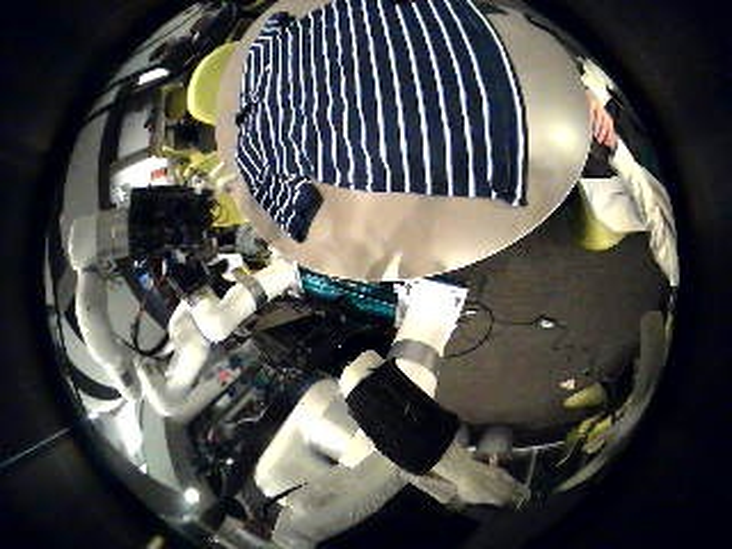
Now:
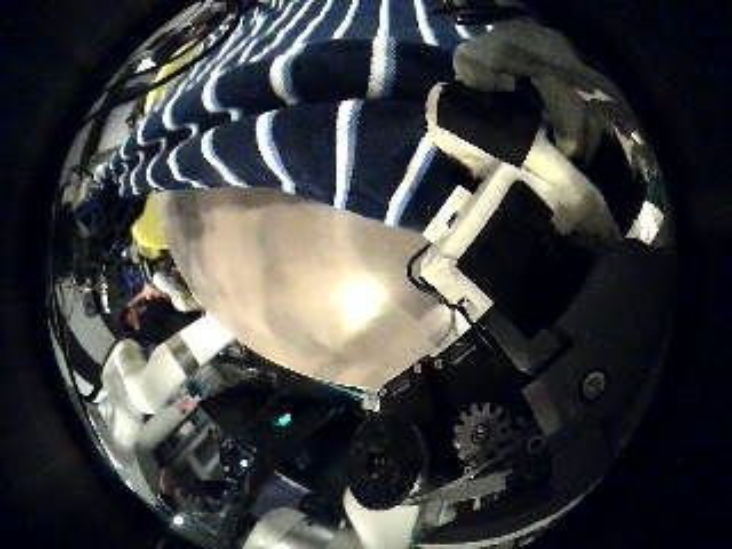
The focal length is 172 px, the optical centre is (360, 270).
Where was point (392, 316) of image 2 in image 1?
[408, 221]
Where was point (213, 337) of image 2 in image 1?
[281, 277]
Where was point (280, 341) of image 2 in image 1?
[343, 255]
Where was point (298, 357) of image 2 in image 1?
[354, 265]
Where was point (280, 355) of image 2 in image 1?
[340, 268]
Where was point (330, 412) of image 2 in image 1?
[369, 329]
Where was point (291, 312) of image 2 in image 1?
[353, 230]
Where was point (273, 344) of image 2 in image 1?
[337, 259]
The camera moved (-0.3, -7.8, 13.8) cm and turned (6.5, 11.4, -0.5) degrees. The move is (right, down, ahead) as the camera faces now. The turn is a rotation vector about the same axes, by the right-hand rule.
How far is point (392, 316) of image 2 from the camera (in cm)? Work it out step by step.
In image 1: (408, 221)
Lens distortion: small
Without the rotation = (408, 221) rotated by (-6.5, -11.4, 0.5) degrees = (372, 243)
Shift in y = 243 - 316 = -73 px
Pixels from centre = 243 - 270 = -27 px
Depth = (focal length * move down - pixels from centre * move ahead) / shift = (172 * (-7.8) - (-27) * 13.8) / (-73) = (-1341.6 - (-372.6)) / (-73) = -969 / (-73) = 13.3 cm
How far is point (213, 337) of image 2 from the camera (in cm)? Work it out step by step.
In image 1: (281, 277)
Lens distortion: too large to triangulate
Depth ~ 30.3 cm
